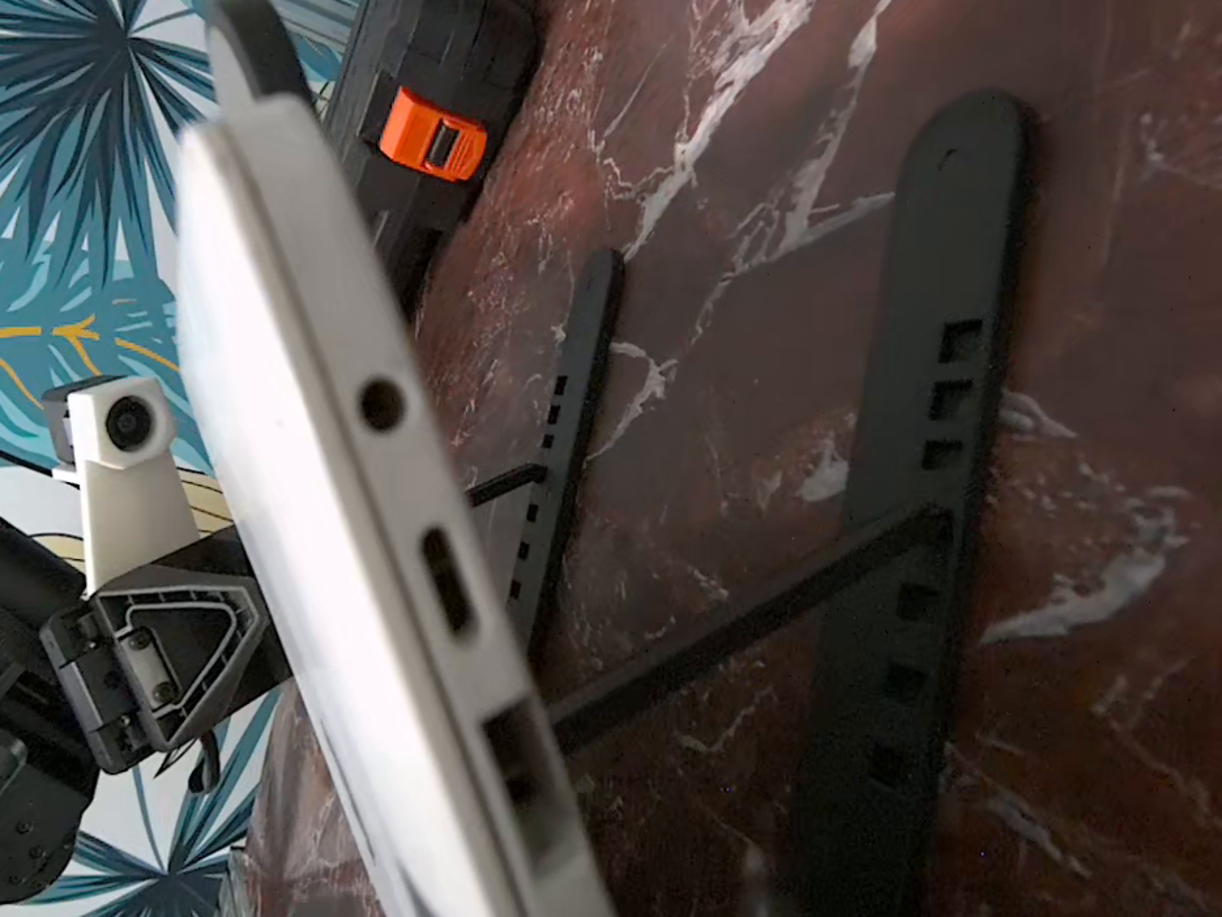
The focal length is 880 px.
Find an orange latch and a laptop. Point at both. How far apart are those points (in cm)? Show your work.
Orange latch: pixel (426, 140), depth ≈ 49.1 cm
Laptop: pixel (304, 386), depth ≈ 7.0 cm
Offset across the image ≈ 15.6 cm
Depth offset = 49.1 − 7.0 = 42.1 cm
Distance = √(offset across the image² + depth offset²) = √(15.6² + 42.1²) = 44.9 cm
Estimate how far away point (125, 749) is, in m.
0.351
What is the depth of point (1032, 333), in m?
0.158
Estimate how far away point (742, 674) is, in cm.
21.0
